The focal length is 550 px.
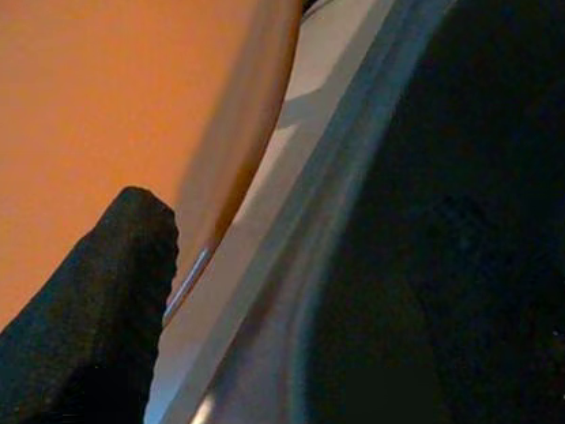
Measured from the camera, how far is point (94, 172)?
0.165 m

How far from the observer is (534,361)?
2.69 inches

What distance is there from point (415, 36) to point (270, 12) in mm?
191

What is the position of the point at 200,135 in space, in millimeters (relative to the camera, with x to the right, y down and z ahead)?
(-21, -20, 138)

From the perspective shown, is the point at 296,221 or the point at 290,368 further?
the point at 296,221

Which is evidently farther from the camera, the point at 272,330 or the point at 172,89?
the point at 272,330

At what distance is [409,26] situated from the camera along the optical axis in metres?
0.307

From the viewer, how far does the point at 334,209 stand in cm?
22.4

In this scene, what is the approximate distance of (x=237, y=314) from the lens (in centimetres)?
20.9

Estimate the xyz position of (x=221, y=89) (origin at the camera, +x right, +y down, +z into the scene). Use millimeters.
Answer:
(-16, -31, 137)

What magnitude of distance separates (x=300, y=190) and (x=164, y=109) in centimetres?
10.6

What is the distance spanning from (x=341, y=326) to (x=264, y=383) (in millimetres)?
36

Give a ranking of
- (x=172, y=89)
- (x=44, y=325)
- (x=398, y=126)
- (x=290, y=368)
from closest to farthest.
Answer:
1. (x=44, y=325)
2. (x=172, y=89)
3. (x=290, y=368)
4. (x=398, y=126)

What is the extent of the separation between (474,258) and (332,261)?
5.02 inches

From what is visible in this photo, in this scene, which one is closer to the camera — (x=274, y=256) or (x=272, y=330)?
(x=272, y=330)

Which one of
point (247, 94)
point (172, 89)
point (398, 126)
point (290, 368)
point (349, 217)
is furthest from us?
point (398, 126)

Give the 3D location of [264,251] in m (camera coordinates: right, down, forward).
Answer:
(-0.008, 0.016, 0.229)

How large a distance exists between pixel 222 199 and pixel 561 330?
0.072 meters

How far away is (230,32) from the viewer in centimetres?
13.9

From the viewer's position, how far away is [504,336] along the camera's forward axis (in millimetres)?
73

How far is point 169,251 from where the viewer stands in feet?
0.280

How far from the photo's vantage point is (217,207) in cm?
12.0

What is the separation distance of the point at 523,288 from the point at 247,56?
0.084m
